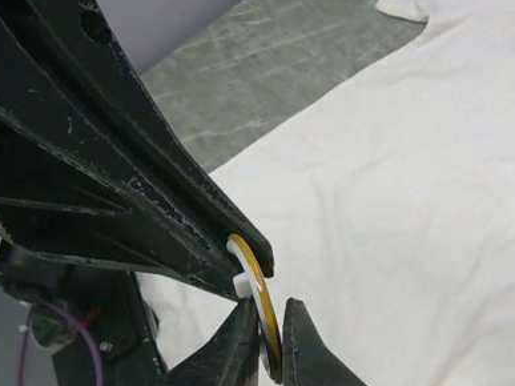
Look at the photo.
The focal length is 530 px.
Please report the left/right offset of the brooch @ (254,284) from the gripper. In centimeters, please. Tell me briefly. Should be 0.5 cm left.
